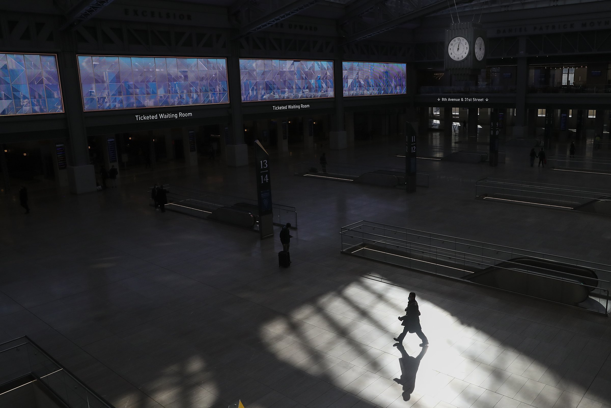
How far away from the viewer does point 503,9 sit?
4500cm

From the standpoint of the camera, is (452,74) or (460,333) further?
(452,74)

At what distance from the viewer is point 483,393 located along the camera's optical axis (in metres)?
9.00

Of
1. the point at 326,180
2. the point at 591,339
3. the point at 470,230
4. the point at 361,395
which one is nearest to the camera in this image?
the point at 361,395

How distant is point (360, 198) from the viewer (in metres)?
25.4

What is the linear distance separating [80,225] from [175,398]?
15060mm

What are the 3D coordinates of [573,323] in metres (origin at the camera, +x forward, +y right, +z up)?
(11.54, 6.16, -2.75)

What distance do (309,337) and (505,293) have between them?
562cm

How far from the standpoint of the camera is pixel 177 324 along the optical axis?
1230 centimetres

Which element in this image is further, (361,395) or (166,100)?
(166,100)

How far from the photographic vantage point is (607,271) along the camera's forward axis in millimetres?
12406

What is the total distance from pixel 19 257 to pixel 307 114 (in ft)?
93.5

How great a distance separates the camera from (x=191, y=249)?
18.3 meters

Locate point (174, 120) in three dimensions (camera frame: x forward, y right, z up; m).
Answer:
(33.56, -8.74, 5.56)

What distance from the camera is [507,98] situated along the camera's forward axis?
1879 inches

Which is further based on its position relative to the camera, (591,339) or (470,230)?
(470,230)

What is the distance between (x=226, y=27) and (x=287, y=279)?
82.8 feet

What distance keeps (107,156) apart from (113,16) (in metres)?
9.16

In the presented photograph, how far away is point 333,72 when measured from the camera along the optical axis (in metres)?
44.4

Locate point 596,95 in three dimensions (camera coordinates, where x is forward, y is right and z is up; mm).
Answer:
(41906, 24301, 9021)

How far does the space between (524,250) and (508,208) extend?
7.68 meters

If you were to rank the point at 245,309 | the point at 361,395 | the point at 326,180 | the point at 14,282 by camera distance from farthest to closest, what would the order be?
the point at 326,180 → the point at 14,282 → the point at 245,309 → the point at 361,395

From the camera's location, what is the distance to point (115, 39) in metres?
29.9
